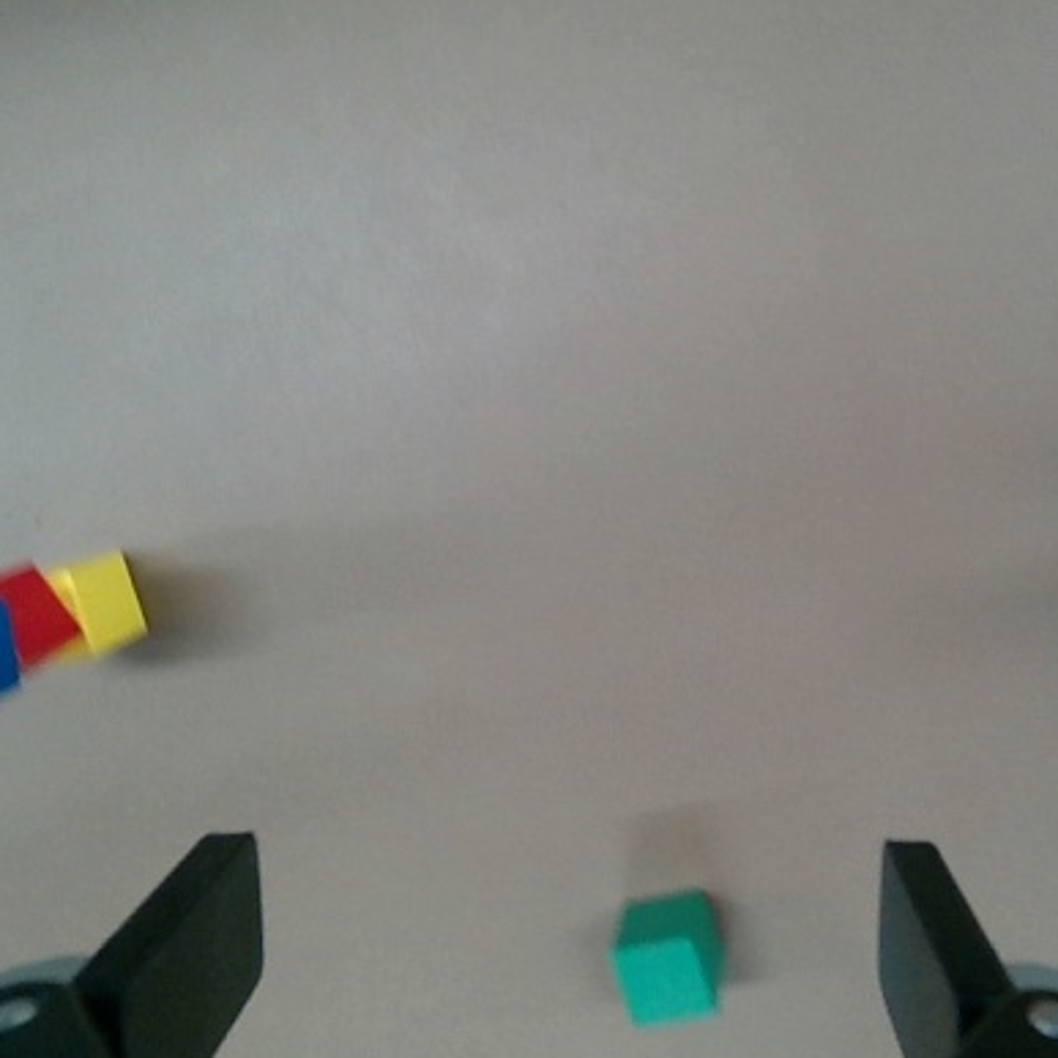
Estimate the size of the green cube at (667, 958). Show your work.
True size: about 6.6 cm
Endpoints: (657, 899), (679, 1020)
Size in pixels = sqrt((679 - 657)^2 + (1020 - 899)^2) = 123 px
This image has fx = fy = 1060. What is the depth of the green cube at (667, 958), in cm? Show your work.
Distance = focal length * true size / size in pixels = 1060 * 6.6 / 123 = 56.9 cm
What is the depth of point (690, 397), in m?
0.56
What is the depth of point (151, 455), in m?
0.61
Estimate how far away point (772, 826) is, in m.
0.60
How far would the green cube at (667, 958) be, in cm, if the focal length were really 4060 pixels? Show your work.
Distance = focal length * true size / size in pixels = 4060 * 6.6 / 123 = 217.9 cm
